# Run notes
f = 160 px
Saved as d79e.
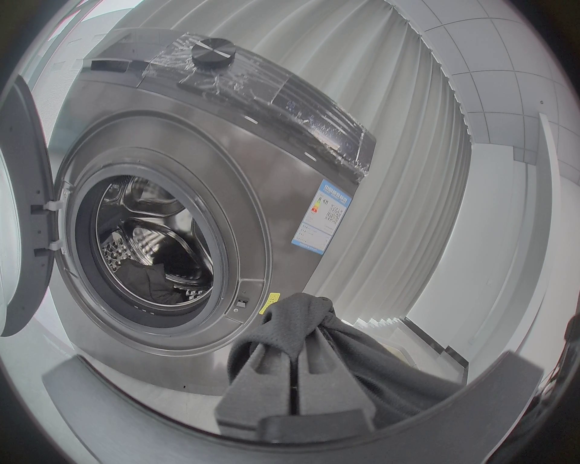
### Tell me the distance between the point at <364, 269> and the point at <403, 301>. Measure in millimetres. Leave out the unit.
1071

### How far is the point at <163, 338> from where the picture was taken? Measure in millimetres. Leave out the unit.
231

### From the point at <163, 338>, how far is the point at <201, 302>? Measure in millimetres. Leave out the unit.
122

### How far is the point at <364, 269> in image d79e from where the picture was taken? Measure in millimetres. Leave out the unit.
981

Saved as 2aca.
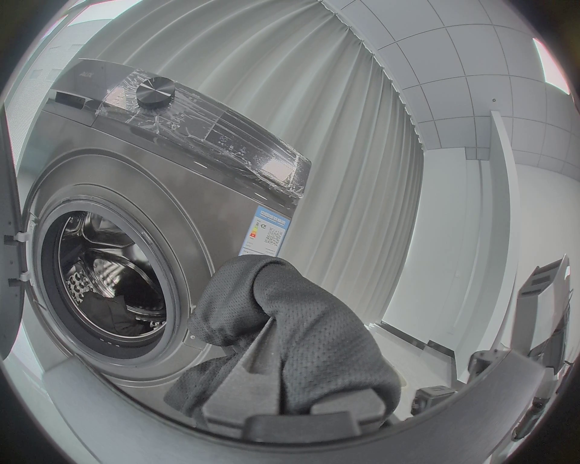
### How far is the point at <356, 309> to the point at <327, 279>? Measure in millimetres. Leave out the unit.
667

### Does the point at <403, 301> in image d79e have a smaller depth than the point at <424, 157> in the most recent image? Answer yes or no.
yes

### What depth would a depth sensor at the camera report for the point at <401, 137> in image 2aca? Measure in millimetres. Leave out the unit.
1333

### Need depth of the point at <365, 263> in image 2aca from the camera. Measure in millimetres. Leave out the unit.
1232

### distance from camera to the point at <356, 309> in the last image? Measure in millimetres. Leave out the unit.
1344

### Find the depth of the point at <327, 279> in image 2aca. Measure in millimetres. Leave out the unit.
1016

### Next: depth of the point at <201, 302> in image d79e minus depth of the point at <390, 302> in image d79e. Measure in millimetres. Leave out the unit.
-1027

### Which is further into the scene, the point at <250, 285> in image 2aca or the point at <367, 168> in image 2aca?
point at <367, 168> in image 2aca

